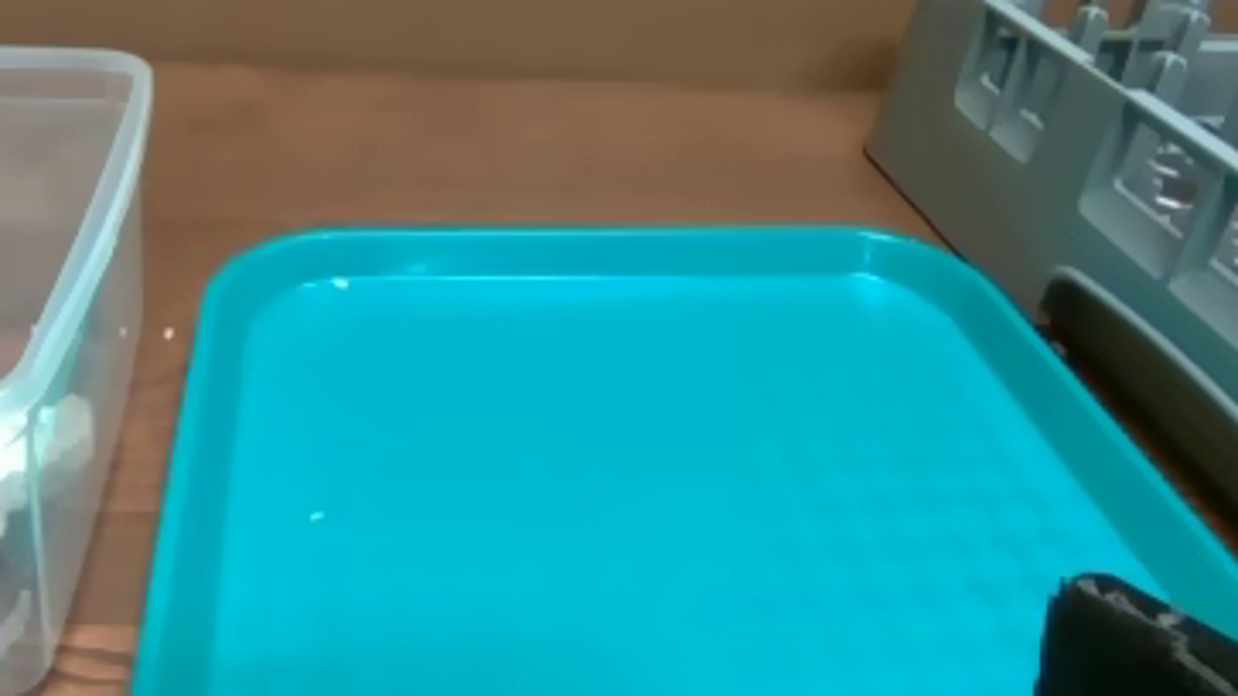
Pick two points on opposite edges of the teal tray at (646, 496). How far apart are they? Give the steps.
Actual size ≈ 30.0 cm
Edge pixels: (161, 532), (1205, 532)
Size in the image = 1205 - 161 = 1044 px
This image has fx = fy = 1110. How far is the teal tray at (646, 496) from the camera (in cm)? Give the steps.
Distance from the camera = focal length * actual size / size in the image = 1110 * 30.0 / 1044 = 31.9 cm
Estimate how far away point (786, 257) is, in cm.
45.9
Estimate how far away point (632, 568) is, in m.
0.317
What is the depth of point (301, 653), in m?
0.284
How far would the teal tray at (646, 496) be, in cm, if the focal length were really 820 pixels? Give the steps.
Distance from the camera = focal length * actual size / size in the image = 820 * 30.0 / 1044 = 23.6 cm
